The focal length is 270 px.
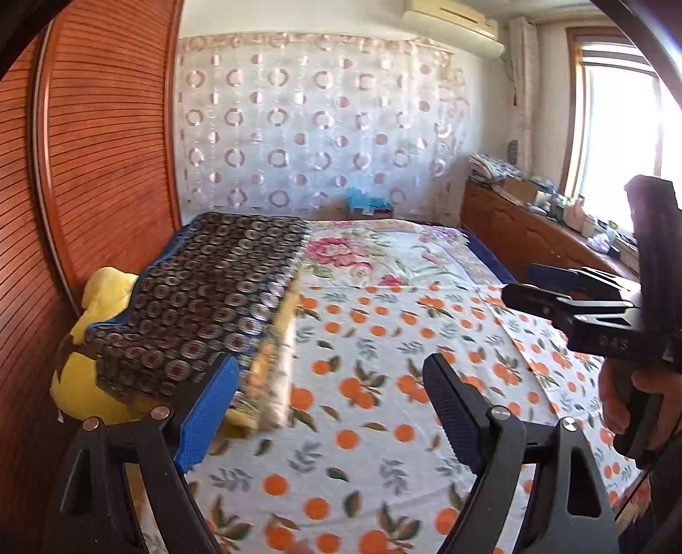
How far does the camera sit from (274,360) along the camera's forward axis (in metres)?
0.233

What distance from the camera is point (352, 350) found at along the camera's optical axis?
0.308 m

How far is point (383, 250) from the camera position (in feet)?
3.897

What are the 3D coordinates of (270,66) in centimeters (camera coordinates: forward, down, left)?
(144.1, -149.9, 47.2)

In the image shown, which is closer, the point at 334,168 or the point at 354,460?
the point at 354,460

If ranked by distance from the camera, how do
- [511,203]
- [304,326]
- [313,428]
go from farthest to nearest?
1. [511,203]
2. [304,326]
3. [313,428]

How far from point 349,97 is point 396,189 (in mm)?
806

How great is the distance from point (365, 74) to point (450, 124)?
2.517ft

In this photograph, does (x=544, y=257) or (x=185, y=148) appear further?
(x=185, y=148)

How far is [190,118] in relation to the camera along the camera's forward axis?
1524 millimetres

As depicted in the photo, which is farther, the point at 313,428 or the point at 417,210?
the point at 417,210

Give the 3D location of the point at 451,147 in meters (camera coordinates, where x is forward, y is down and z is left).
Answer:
(1.874, -1.045, -0.887)

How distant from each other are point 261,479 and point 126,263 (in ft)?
2.609

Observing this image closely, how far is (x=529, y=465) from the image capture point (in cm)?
17.2

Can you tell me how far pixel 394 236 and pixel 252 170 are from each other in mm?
1197

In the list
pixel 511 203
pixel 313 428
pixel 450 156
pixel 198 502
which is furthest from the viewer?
pixel 450 156

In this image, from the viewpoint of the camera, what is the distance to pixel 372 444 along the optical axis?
20.7cm

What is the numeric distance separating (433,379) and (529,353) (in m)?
0.330

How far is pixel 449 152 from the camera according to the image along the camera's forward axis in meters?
1.894

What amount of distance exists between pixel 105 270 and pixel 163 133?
2.333ft

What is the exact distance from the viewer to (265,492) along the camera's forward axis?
15.8 cm

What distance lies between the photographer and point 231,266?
0.261 metres

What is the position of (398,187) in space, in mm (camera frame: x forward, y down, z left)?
(2020, -702, -454)
